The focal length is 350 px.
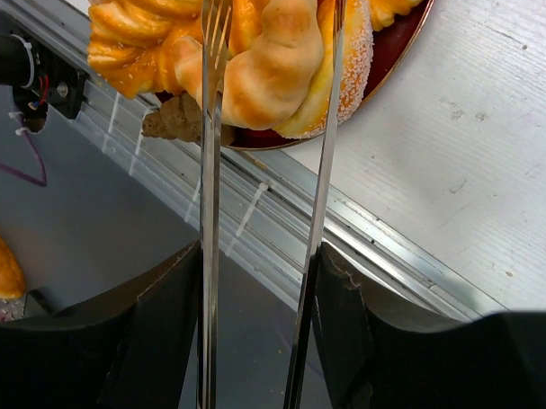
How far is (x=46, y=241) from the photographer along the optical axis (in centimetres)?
58.5

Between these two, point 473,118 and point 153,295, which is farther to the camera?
point 473,118

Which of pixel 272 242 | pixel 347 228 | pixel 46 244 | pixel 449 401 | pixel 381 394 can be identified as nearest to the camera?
pixel 449 401

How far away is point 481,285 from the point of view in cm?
27.3

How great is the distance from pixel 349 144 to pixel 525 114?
125 mm

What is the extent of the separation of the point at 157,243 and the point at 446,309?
1.099 feet

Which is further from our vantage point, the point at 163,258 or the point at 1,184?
the point at 1,184

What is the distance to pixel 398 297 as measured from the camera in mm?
85

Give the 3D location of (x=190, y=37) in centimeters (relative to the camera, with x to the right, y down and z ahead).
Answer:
(-6.1, -12.3, 25.8)

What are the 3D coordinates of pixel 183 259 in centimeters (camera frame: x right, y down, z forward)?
(-3.0, 1.8, 11.7)

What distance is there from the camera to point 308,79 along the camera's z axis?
220mm

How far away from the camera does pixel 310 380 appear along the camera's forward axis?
0.381 metres

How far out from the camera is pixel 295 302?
1.207 ft

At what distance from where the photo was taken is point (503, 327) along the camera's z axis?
0.033 meters

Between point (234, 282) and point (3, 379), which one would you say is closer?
point (3, 379)

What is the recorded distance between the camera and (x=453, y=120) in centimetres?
25.8

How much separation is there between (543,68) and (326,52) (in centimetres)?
14.2

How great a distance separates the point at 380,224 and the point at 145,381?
0.259m

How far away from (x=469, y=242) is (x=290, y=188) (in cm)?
16.1

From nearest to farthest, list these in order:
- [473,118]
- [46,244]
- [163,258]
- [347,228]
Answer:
1. [473,118]
2. [347,228]
3. [163,258]
4. [46,244]

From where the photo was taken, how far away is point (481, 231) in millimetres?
265

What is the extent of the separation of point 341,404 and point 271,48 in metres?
0.183

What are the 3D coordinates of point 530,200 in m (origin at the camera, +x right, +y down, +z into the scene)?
(0.182, -0.003, 0.245)
